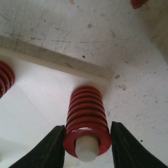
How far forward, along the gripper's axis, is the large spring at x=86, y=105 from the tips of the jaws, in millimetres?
7 millimetres

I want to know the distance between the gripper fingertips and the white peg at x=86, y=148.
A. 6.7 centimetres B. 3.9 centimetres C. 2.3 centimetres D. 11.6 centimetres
C

